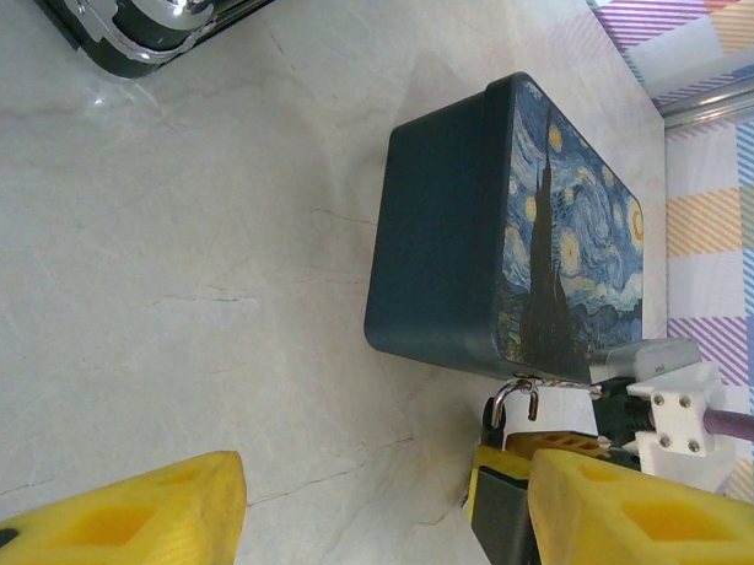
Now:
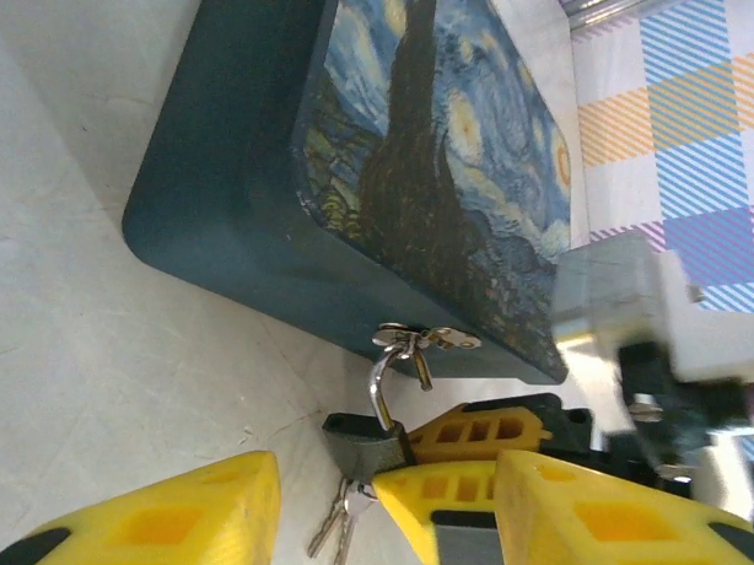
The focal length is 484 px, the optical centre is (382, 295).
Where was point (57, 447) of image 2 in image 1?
[259, 428]
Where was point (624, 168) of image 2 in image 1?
[710, 262]
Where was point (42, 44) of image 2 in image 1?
[285, 180]
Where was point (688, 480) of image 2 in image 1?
hidden
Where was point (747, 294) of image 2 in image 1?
out of view
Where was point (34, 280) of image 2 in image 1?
[262, 322]
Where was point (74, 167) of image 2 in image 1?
[290, 254]
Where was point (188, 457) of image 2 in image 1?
[325, 452]
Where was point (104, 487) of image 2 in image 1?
[278, 459]
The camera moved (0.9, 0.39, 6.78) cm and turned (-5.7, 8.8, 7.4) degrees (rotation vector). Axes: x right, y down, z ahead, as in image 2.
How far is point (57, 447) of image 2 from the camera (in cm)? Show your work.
In image 1: (259, 428)
Lens distortion: small
With the camera's turn undone = (259, 428) rotated by (5.7, -8.8, -7.4) degrees = (196, 403)
Shift in x = 196 - 57 = 139 px
Pixels from centre = 196 - 382 = -186 px
Depth = (focal length * move right - pixels from centre * move ahead) / shift = (484 * 0.9 - (-186) * 6.78) / 139 = (435.6 - (-1261.08)) / 139 = 1696.68 / 139 = 12.2 cm
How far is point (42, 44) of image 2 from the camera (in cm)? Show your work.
In image 1: (285, 180)
Lens distortion: small
With the camera's turn undone = (285, 180) rotated by (5.7, -8.8, -7.4) degrees = (182, 141)
Shift in x = 182 - 42 = 140 px
Pixels from centre = 182 - 382 = -200 px
Depth = (focal length * move right - pixels from centre * move ahead) / shift = (484 * 0.9 - (-200) * 6.78) / 140 = (435.6 - (-1356)) / 140 = 1791.6 / 140 = 12.8 cm
